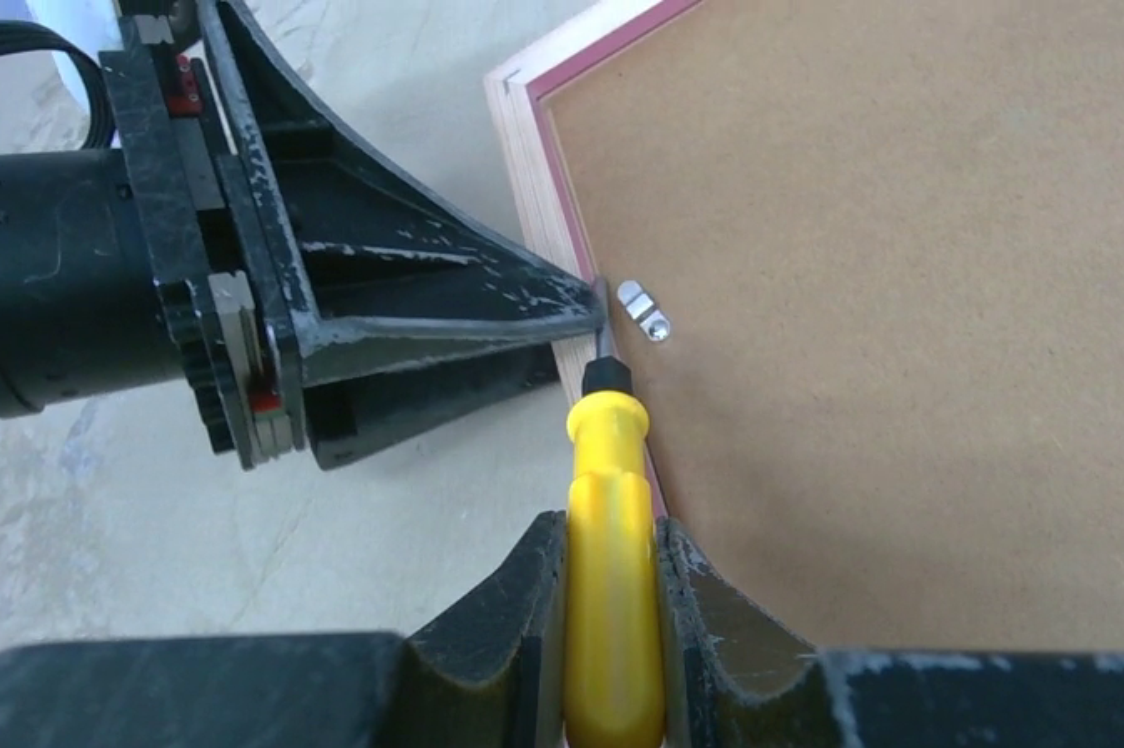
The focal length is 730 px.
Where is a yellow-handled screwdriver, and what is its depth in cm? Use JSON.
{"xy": [615, 697], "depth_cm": 10.6}
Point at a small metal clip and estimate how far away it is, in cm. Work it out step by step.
Location: (635, 299)
Edge pixels: (621, 284), (667, 337)
Span in pixels = √((667 - 621)² + (337 - 284)²) = 70 px
Actual span ≈ 2.2 cm
Distance from the camera = focal length × actual span / span in pixels = 730 × 2.2 / 70 = 22.9 cm
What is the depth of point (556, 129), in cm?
25.6
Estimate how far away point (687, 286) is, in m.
0.22
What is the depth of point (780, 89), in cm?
22.6
